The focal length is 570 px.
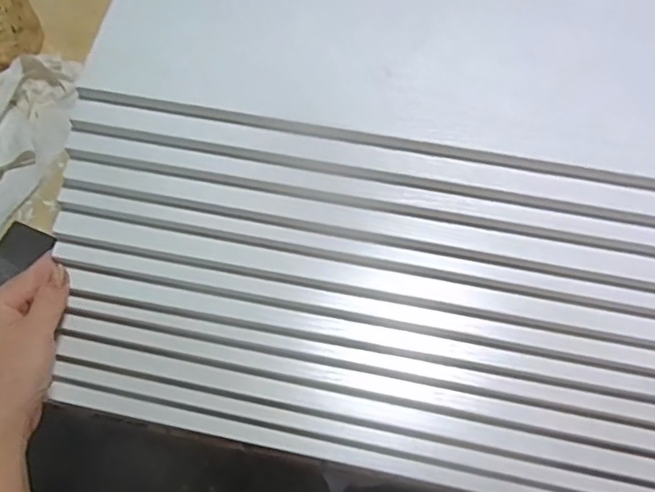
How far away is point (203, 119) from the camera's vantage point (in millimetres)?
401

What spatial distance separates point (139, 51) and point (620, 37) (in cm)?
35.3

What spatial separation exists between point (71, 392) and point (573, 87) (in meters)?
0.45

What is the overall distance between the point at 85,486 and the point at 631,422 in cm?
115.1

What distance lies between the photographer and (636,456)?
429 millimetres

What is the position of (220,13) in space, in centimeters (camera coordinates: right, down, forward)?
(-8.2, -17.7, 43.2)

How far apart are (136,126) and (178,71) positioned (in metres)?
0.05

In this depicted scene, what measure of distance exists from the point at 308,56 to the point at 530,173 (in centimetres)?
17.9

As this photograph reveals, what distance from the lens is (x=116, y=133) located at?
0.40 meters

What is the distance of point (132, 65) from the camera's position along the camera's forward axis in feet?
1.32

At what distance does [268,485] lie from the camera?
4.069 feet

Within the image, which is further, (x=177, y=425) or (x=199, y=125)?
(x=177, y=425)

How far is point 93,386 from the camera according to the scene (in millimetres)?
442

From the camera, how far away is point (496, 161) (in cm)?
39.4

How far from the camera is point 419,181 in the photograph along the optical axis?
0.40m

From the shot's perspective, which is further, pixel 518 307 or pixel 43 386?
pixel 518 307

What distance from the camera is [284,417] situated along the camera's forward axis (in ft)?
1.45

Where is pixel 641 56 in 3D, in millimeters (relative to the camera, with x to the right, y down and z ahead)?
(227, -137, 424)

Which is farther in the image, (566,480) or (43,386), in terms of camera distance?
(566,480)

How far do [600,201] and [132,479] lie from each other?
1168 millimetres

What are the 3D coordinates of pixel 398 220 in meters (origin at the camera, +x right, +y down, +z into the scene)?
(0.050, -0.018, 0.406)
